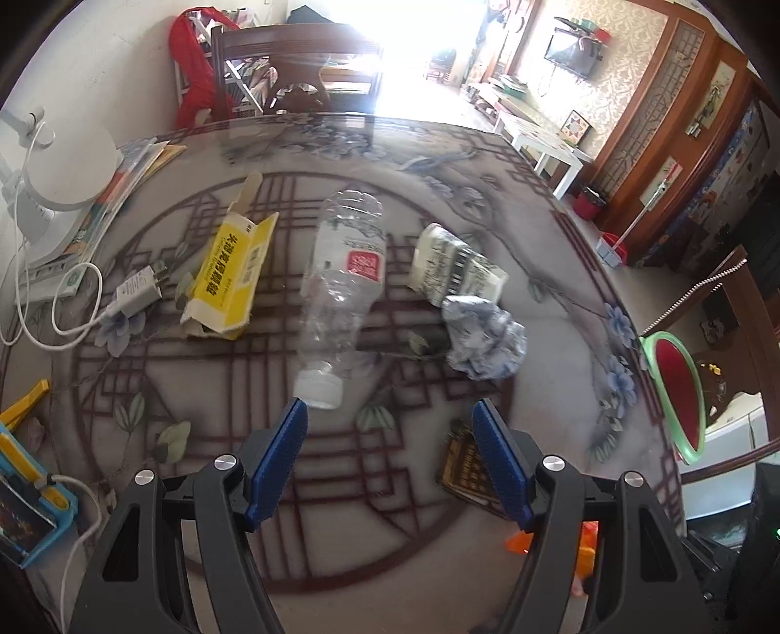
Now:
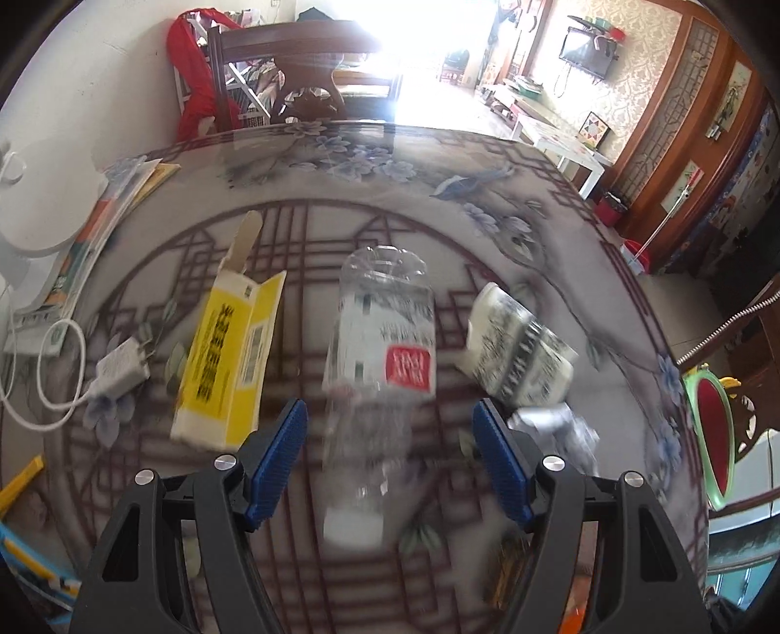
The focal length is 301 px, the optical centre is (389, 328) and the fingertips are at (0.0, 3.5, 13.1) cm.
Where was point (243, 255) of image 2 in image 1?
[245, 204]
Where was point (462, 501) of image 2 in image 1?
[412, 388]
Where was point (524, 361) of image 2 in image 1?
[459, 275]
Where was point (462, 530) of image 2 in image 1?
[413, 413]
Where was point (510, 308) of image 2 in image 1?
[448, 238]
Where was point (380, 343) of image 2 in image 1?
[343, 248]
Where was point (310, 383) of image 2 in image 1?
[291, 293]
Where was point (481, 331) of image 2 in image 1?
[425, 256]
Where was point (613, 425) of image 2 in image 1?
[554, 348]
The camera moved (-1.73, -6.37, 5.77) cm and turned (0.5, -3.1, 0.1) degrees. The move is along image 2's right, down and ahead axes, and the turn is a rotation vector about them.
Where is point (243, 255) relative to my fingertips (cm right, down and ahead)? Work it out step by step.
Match in image 1: (245, 204)
Lens distortion: too large to triangulate
Depth ≈ 19.2 cm
Right of the camera ≈ -10.5 cm
Down from the camera ≈ -5.2 cm
From the fingertips = (right, down, depth) - fingertips = (-10.5, -5.2, 19.2) - (0.0, 3.5, 13.1) = (-10.5, -8.7, 6.1) cm
Between the fingers? no
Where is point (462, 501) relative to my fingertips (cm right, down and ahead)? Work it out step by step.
Match in image 1: (412, 388)
Lens distortion: too large to triangulate
Depth ≈ 16.5 cm
Right of the camera ≈ 4.7 cm
Down from the camera ≈ 11.1 cm
From the fingertips = (right, down, depth) - fingertips = (4.7, 11.1, 16.5) - (0.0, 3.5, 13.1) = (4.7, 7.6, 3.4) cm
Between the fingers? no
